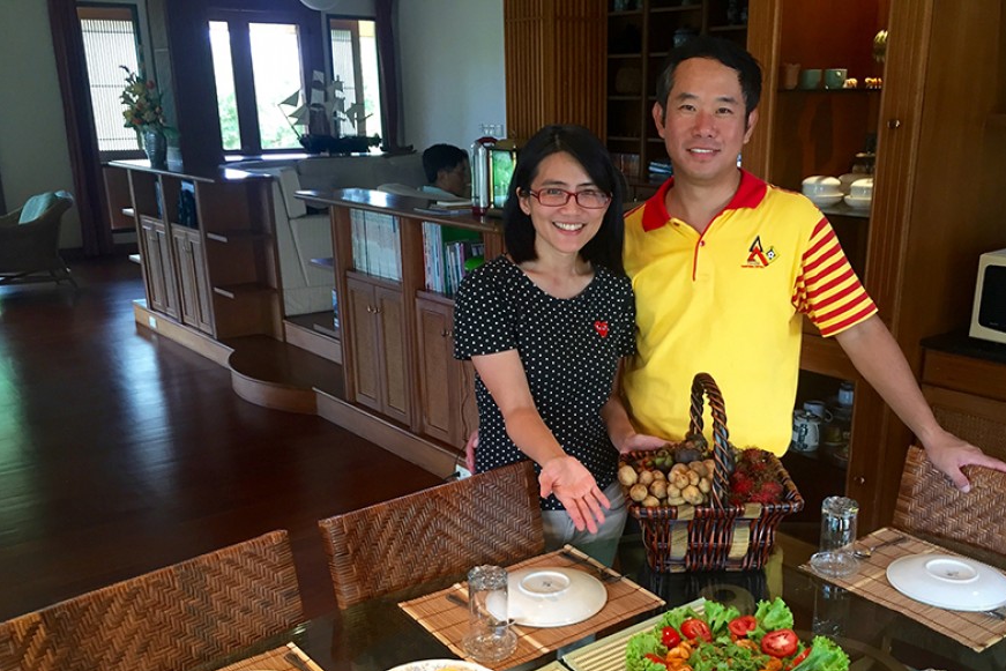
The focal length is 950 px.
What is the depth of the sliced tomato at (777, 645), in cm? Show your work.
Edge pixels: (760, 644), (798, 644)
Actual size ≈ 5.2 cm
Size in pixels = 798 - 760 = 38 px
Depth = focal length · actual size / size in pixels = 950 · 5.2 / 38 = 130.0 cm
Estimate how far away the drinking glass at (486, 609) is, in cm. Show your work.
Edge pixels: (490, 565), (490, 665)
Actual size ≈ 15.0 cm
Size in pixels = 665 - 565 = 100 px
Depth = focal length · actual size / size in pixels = 950 · 15.0 / 100 = 142.5 cm
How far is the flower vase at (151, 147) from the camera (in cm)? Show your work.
Edge pixels: (151, 130), (163, 169)
Actual size ≈ 28.3 cm
Size in pixels = √((163 - 151)² + (169 - 130)²) = 41 px
Depth = focal length · actual size / size in pixels = 950 · 28.3 / 41 = 655.7 cm
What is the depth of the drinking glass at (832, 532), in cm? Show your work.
Edge pixels: (848, 497), (831, 578)
Actual size ≈ 14.3 cm
Size in pixels = √((848 - 831)² + (578 - 497)²) = 83 px
Depth = focal length · actual size / size in pixels = 950 · 14.3 / 83 = 163.7 cm
